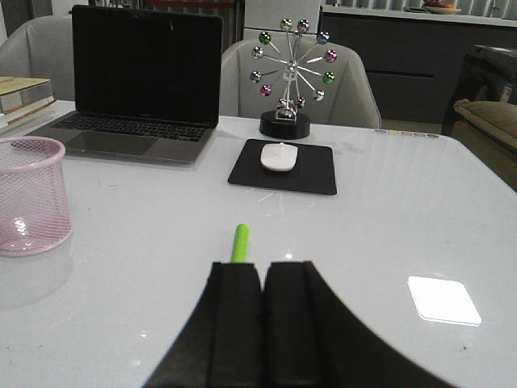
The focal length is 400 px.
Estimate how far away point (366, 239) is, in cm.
47.9
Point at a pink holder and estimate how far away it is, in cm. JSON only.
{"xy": [35, 216], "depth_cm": 40.1}
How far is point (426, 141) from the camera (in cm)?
84.1
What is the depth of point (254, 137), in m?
0.80
